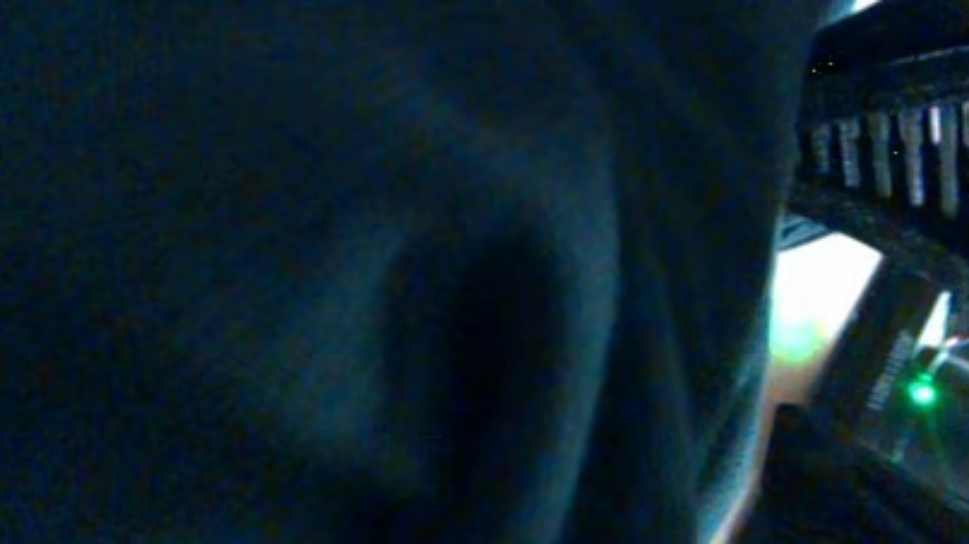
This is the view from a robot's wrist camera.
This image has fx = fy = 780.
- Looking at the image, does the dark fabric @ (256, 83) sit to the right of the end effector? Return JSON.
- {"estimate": false}
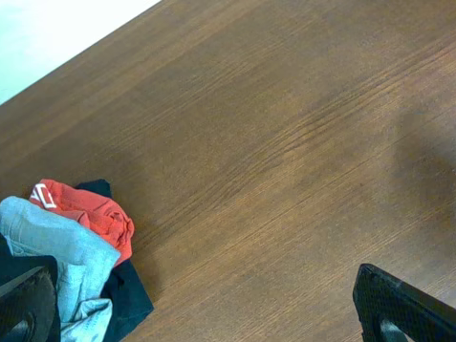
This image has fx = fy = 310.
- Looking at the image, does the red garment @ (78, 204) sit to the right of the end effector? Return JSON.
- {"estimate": false}
